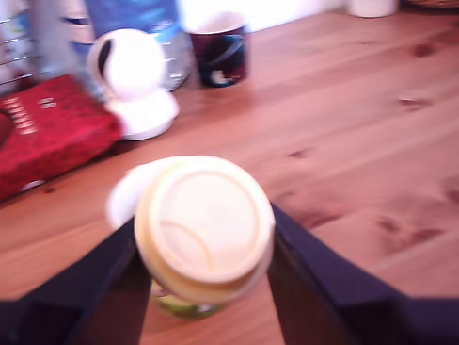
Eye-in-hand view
**Question:** Any idea how wide the cup at 217,37 is?
A. 68 mm
B. 34 mm
C. 132 mm
**Answer:** A

**Question:** Depth to the cup at 217,37, please.
A. 770 mm
B. 524 mm
C. 1131 mm
**Answer:** B

